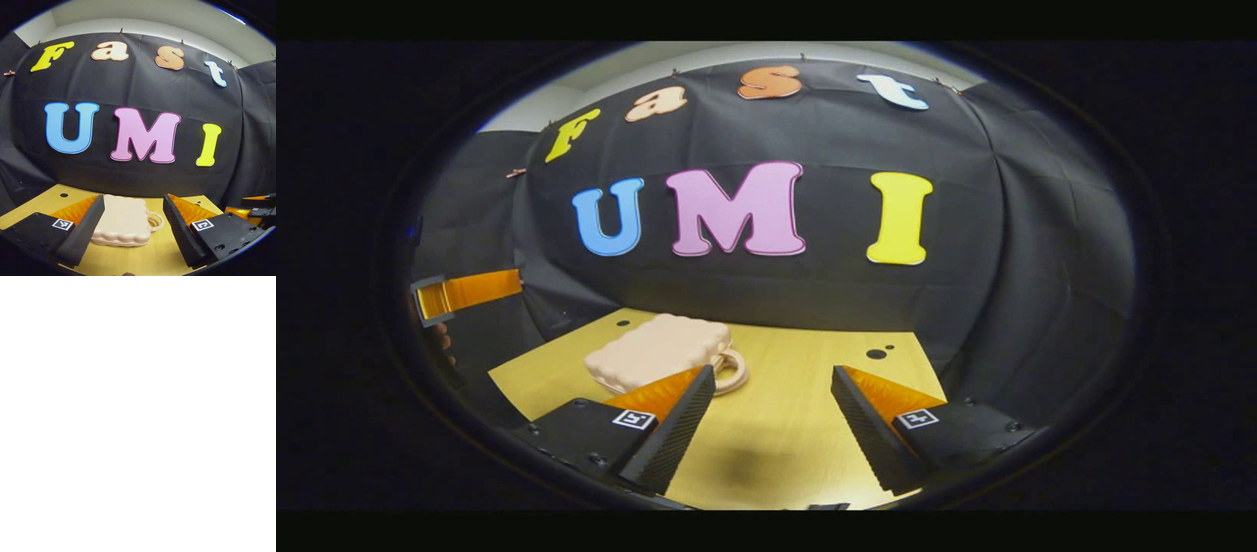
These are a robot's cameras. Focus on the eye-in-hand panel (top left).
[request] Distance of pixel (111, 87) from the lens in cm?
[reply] 62.5
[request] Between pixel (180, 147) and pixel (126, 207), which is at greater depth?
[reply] pixel (180, 147)
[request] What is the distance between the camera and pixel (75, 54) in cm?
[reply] 57.1
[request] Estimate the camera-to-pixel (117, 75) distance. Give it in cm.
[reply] 62.3
